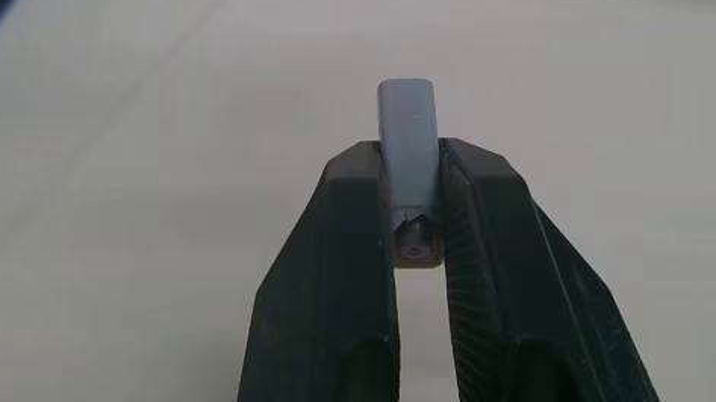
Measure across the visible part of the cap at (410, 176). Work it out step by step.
Physical size ≈ 3.0 cm
Edge pixels: (406, 78), (414, 268)
Size in the image = sqrt((414 - 406)^2 + (268 - 78)^2) = 190 px
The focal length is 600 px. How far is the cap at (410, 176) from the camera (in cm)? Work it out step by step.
Depth = focal length * physical size / size in the image = 600 * 3.0 / 190 = 9.5 cm
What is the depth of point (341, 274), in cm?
6.4
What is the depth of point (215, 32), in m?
0.247
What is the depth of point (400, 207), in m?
0.089
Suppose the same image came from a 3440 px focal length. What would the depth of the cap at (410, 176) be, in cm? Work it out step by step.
Depth = focal length * physical size / size in the image = 3440 * 3.0 / 190 = 54.3 cm
